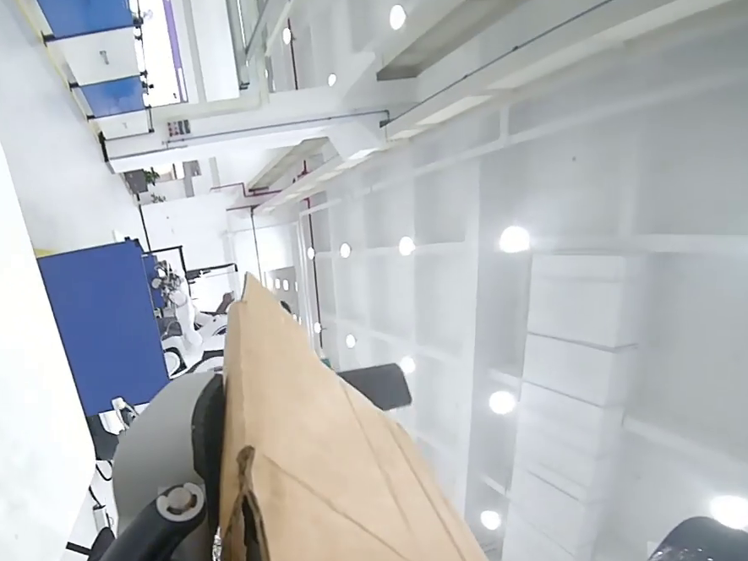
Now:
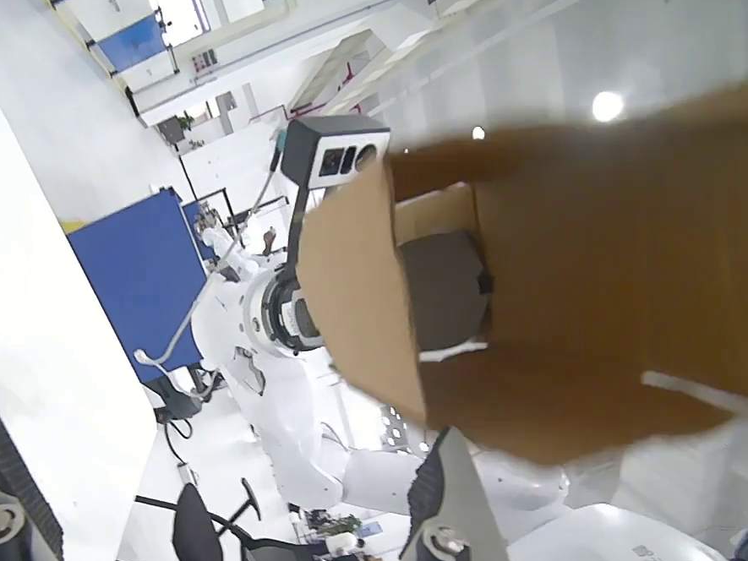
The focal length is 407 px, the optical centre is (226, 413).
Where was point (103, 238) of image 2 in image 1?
[69, 273]
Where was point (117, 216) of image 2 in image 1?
[79, 254]
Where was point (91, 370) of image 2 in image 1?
[45, 404]
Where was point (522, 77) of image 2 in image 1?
[447, 203]
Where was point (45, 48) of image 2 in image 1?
[29, 79]
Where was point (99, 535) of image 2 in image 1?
out of view
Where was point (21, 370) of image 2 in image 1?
out of view
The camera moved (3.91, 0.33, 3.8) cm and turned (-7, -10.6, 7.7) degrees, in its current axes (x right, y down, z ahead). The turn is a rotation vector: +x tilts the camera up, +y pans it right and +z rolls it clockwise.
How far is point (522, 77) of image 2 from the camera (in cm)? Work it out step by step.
In image 1: (447, 203)
Lens distortion: too large to triangulate
Estimated depth ≈ 485.5 cm
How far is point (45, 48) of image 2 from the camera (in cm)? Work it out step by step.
In image 1: (29, 79)
Lens distortion: too large to triangulate
Estimated depth ≈ 321.9 cm
